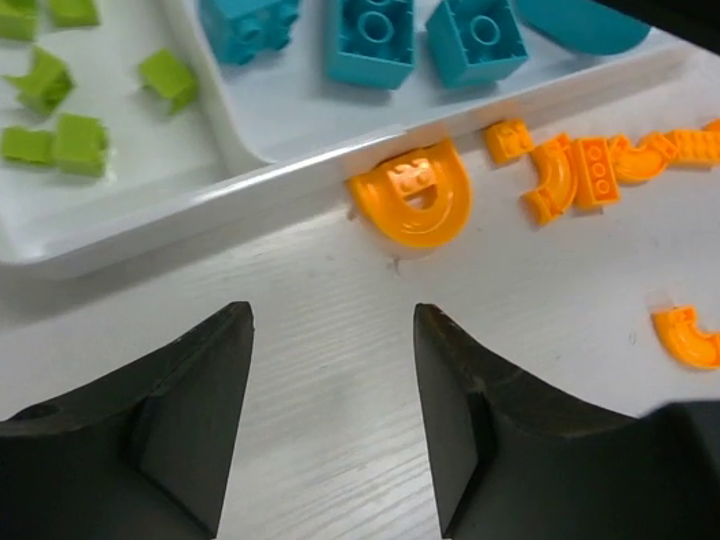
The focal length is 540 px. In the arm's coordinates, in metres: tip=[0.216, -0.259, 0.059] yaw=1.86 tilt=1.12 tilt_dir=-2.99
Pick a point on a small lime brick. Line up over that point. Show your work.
Small lime brick: pixel (164, 72)
Going straight down, the gripper lands at: (305, 330)
Gap right in the picture ≈ -0.055 m
Gap up in the picture ≈ 0.087 m
Picture right, in the arm's axes = (cos(yaw), sin(yaw)) = (cos(1.86), sin(1.86)) = (-0.285, 0.958)
Picture up, in the arm's axes = (-sin(yaw), cos(yaw)) = (-0.958, -0.285)
Move = gap right * picture right + gap up * picture up = -0.055 * (-0.285, 0.958) + 0.087 * (-0.958, -0.285) = (-0.068, -0.077) m
Target = tip + move = (0.216, -0.259) + (-0.068, -0.077) = (0.148, -0.336) m
Distance to move = sqrt((-0.068)^2 + (-0.077)^2) = 0.103 m
Lined up before moving (within 0.02 m)? 0.103 >= 0.02, so no
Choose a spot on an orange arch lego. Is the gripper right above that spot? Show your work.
Orange arch lego: pixel (416, 195)
Going straight down, the gripper lands at: (305, 330)
Gap right in the picture ≈ 0.046 m
Gap up in the picture ≈ 0.056 m
Picture right, in the arm's axes = (cos(yaw), sin(yaw)) = (cos(1.86), sin(1.86)) = (-0.285, 0.958)
Picture up, in the arm's axes = (-sin(yaw), cos(yaw)) = (-0.958, -0.285)
Move = gap right * picture right + gap up * picture up = 0.046 * (-0.285, 0.958) + 0.056 * (-0.958, -0.285) = (-0.067, 0.028) m
Target = tip + move = (0.216, -0.259) + (-0.067, 0.028) = (0.149, -0.231) m
Distance to move = sqrt((-0.067)^2 + 0.028^2) = 0.073 m
Lined up (within 0.02 m)? 0.073 >= 0.02, so no
